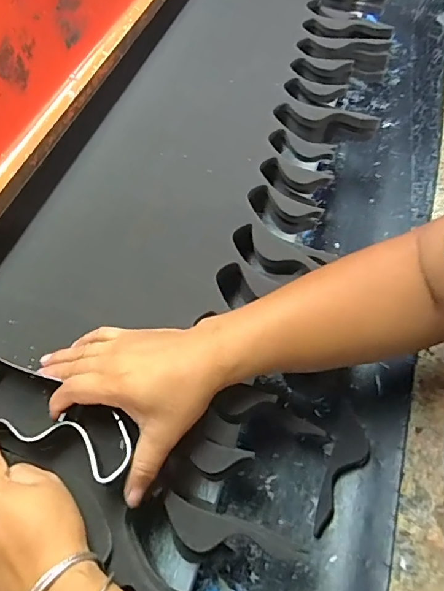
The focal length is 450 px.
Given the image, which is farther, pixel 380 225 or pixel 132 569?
pixel 380 225

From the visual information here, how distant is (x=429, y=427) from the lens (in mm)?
473

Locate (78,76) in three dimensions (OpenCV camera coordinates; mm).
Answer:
(-183, -282, 514)

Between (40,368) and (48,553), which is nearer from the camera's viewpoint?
(48,553)

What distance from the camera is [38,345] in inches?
16.61

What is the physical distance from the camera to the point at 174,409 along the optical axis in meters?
0.353

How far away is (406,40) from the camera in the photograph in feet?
2.615

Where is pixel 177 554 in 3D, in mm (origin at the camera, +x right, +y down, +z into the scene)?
(-42, 206, 401)

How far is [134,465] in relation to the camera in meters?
0.356

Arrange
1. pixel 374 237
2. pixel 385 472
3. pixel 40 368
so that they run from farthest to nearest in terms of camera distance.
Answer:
pixel 374 237 > pixel 385 472 > pixel 40 368

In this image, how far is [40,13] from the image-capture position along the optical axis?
0.425 metres

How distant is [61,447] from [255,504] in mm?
186

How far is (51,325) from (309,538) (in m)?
0.296

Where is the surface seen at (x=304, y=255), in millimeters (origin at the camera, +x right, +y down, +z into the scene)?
(81, -46, 484)

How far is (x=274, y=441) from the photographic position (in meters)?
0.480

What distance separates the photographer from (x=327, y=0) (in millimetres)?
744

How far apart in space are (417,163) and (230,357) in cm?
43.8

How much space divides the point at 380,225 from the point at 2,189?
1.509 feet

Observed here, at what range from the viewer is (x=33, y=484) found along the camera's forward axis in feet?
1.109

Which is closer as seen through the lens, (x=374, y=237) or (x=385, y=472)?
(x=385, y=472)

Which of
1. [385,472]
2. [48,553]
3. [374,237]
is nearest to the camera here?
[48,553]

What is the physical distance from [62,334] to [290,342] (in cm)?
21.2

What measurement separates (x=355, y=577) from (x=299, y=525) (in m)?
0.052
